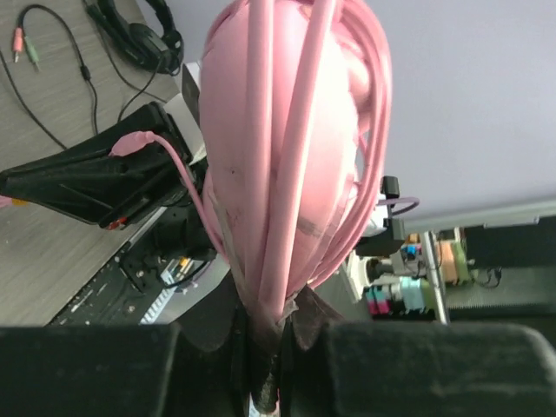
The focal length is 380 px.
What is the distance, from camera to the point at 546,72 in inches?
25.09

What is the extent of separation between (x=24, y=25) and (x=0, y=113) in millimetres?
137

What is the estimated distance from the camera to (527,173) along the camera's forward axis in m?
0.730

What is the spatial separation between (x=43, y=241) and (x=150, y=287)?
0.627 ft

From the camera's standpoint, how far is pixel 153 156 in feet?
0.947

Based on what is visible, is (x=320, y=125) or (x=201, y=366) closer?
(x=201, y=366)

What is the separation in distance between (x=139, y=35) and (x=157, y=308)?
0.457m

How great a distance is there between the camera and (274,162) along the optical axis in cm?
7.9

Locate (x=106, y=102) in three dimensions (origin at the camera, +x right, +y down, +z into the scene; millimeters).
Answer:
(-278, -171, 599)

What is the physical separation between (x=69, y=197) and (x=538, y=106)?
748 millimetres

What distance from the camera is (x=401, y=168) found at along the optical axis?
2.555 ft

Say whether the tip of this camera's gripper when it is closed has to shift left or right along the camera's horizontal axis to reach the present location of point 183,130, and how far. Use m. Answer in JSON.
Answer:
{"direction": "left", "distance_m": 0.075}

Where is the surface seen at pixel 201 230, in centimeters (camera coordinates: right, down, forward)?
(-11.3, 3.3, 55.6)

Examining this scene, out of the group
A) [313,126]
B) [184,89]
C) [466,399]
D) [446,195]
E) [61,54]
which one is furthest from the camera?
[446,195]

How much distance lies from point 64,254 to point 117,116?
0.818 feet

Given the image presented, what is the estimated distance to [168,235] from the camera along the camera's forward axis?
614 millimetres

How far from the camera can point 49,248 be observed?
475mm

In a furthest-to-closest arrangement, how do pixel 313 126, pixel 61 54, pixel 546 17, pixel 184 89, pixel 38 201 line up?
1. pixel 546 17
2. pixel 61 54
3. pixel 184 89
4. pixel 38 201
5. pixel 313 126

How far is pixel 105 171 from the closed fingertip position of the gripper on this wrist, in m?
0.184

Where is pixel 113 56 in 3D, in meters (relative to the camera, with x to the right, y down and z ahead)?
(-0.280, -0.258, 0.629)

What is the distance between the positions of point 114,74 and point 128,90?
0.114ft

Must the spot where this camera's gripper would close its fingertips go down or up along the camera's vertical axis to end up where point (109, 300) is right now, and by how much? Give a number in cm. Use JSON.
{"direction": "down", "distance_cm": 11.5}

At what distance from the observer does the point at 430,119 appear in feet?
2.351

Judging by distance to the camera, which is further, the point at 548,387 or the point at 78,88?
the point at 78,88

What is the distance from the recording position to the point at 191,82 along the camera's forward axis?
0.286 m

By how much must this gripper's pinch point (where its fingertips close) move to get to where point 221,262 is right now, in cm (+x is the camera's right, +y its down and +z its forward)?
(-11.6, 9.9, 66.5)
